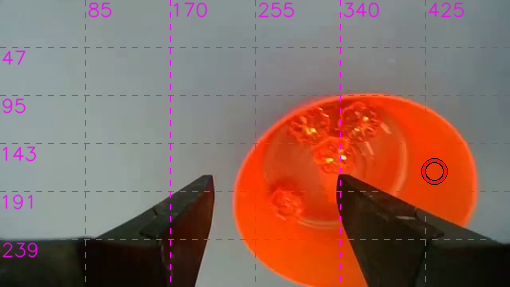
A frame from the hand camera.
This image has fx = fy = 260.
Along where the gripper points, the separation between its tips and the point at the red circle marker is 3 cm.
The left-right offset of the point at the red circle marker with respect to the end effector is 9 cm right.
